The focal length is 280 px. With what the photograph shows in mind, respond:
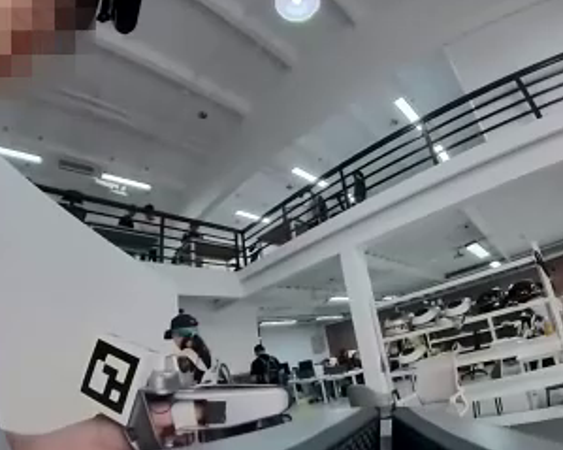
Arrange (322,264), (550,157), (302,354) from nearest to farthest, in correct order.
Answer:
1. (550,157)
2. (322,264)
3. (302,354)

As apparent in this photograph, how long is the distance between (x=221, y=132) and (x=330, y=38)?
311.6cm

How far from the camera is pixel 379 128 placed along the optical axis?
20.718 feet

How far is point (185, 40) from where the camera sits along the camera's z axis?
4918mm

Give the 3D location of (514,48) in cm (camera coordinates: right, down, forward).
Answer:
(279.2, -254.0, 266.3)

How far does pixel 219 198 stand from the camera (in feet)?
23.991

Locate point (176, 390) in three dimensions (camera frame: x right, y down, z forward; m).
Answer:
(-0.106, 0.146, 0.247)

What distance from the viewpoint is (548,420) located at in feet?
4.814

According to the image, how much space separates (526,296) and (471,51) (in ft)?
11.402

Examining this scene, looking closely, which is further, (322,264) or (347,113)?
(347,113)

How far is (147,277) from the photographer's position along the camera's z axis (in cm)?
294.3

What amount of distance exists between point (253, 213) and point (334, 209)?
5.111m

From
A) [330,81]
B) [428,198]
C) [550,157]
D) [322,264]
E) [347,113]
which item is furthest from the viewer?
[347,113]

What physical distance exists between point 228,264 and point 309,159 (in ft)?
10.894

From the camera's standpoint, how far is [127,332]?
249.9 centimetres

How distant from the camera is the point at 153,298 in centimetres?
288.7

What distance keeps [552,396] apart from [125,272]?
4.983m

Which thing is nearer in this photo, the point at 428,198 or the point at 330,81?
the point at 428,198

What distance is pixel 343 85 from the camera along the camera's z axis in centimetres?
490.7

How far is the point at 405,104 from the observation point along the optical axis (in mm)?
5474

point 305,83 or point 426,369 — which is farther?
point 305,83

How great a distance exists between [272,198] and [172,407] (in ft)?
28.187

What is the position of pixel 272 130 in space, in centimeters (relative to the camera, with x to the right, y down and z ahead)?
(-24.5, -192.7, 602.5)
